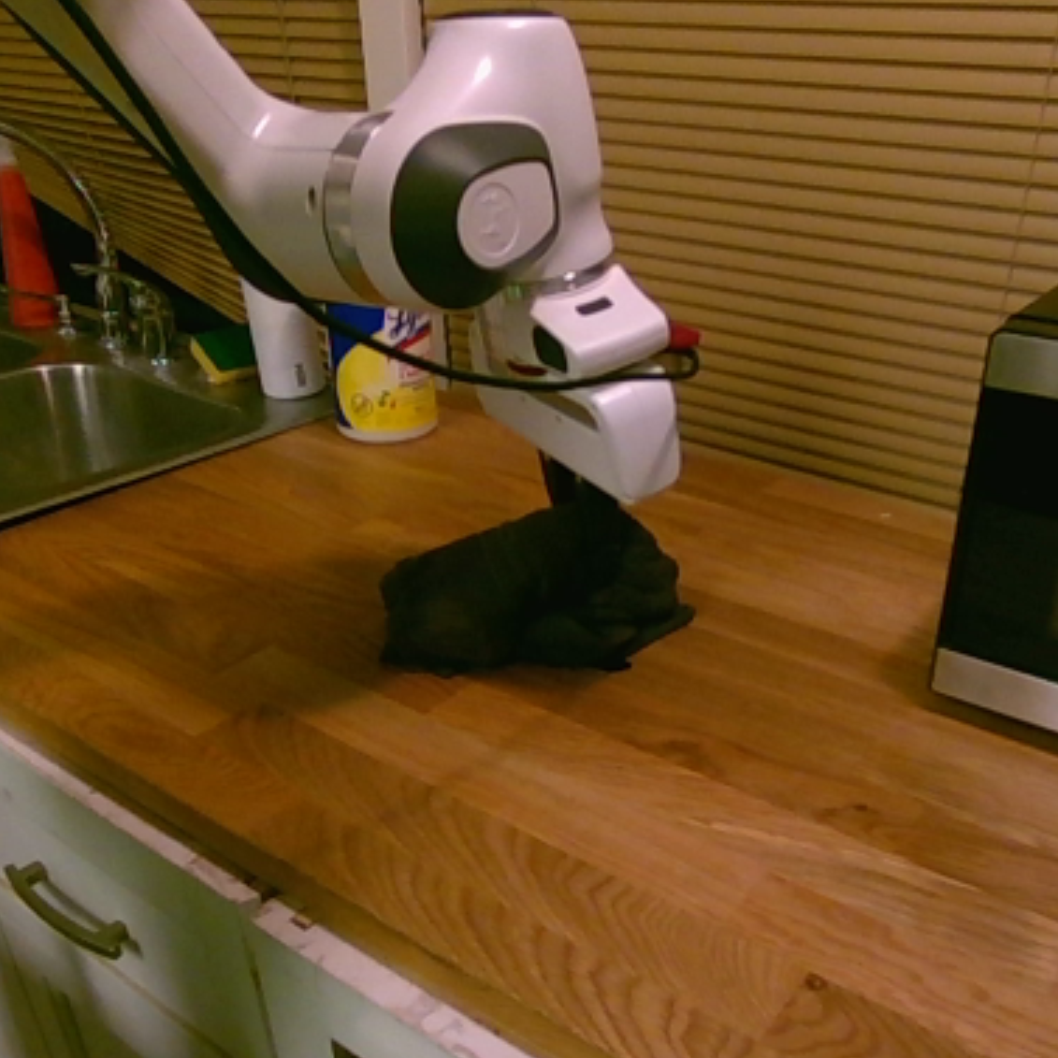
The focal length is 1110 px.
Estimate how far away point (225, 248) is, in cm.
58.8
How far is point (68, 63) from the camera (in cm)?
49.0
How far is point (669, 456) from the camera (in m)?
0.628
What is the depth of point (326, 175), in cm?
53.0
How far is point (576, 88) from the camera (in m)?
0.573
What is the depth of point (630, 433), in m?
0.610
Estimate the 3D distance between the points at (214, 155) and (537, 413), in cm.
23.4
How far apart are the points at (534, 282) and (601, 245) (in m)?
0.044
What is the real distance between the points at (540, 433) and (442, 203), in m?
0.211
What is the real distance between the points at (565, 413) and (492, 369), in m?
0.101
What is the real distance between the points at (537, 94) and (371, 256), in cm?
12.2
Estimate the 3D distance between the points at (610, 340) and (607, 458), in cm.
7.0
